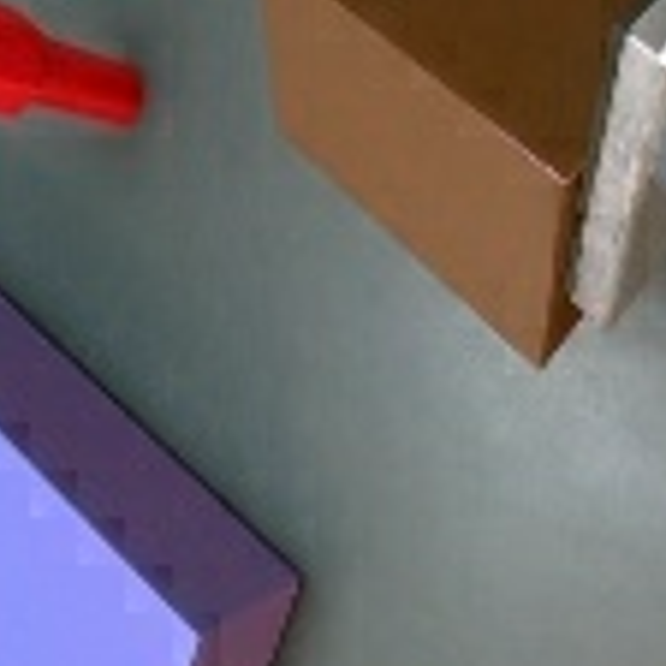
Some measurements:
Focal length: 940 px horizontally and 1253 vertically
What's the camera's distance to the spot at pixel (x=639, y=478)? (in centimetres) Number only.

23.0

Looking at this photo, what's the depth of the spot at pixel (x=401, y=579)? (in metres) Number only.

0.261

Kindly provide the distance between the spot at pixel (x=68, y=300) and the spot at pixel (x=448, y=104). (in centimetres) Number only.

20.5

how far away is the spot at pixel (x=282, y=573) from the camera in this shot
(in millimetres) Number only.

266

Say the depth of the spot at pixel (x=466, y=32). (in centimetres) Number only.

14.3

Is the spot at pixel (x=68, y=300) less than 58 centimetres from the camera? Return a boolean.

true

